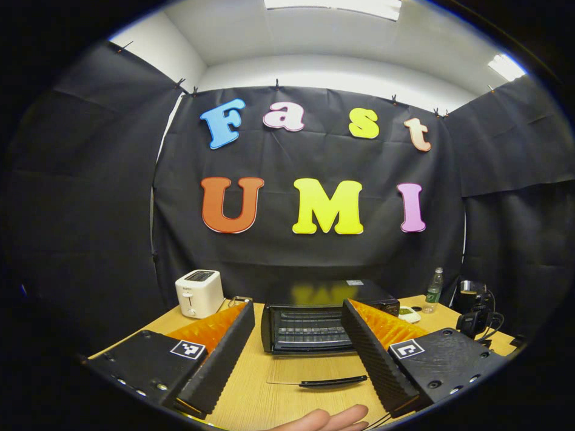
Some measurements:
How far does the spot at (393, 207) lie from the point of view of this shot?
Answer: 861 mm.
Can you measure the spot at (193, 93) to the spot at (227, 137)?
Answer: 578 mm.
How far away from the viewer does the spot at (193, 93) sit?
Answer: 958 mm.
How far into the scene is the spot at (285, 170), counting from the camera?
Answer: 905 mm.
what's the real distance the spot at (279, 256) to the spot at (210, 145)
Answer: 744 mm.
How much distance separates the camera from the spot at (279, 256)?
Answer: 842 mm.
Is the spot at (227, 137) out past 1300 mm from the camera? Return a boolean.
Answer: False
